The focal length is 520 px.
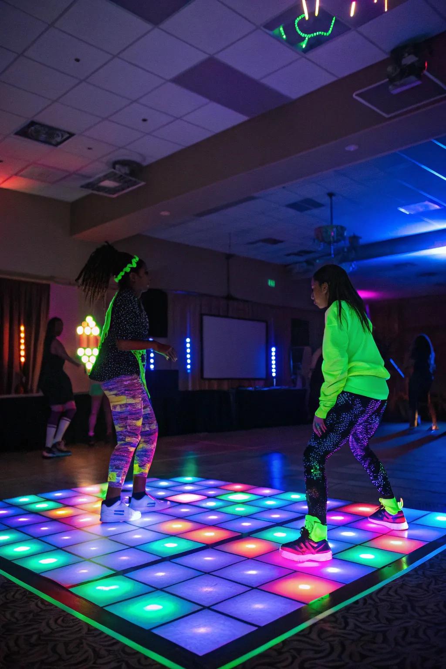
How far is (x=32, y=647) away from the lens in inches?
59.3

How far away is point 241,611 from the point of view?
172cm

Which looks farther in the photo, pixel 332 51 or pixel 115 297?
pixel 332 51

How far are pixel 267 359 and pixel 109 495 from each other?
25.8 feet

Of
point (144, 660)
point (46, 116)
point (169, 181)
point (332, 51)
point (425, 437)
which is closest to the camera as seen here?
point (144, 660)

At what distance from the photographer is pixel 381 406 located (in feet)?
7.61

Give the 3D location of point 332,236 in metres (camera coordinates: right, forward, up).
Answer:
(1.49, 7.05, 1.34)

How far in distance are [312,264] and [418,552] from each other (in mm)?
8011

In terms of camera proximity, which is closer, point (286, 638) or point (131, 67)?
point (286, 638)

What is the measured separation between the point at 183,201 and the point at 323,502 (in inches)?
178

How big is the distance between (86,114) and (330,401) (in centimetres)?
402

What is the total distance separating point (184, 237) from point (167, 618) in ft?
24.5

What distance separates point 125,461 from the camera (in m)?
2.83

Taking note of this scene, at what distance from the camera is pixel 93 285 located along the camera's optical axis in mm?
2965

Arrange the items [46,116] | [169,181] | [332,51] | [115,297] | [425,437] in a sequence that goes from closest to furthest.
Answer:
[115,297], [332,51], [46,116], [169,181], [425,437]

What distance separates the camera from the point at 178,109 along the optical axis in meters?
4.86

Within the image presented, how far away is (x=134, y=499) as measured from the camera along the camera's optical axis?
3.10 metres

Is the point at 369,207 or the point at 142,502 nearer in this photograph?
the point at 142,502

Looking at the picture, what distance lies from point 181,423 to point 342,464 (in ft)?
11.5

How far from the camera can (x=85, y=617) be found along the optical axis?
5.53 ft

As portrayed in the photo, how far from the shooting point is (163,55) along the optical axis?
4.04 meters

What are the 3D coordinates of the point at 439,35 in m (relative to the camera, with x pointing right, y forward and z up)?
(1.59, 3.80, 2.20)

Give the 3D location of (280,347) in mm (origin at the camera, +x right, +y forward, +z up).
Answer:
(1199, 10844, -269)
